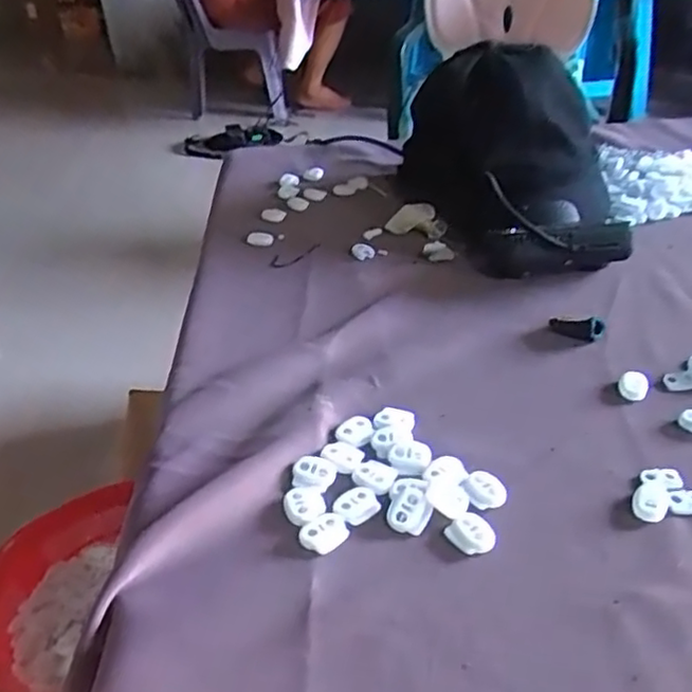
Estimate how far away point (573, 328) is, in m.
0.452
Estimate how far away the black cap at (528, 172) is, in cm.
57.7
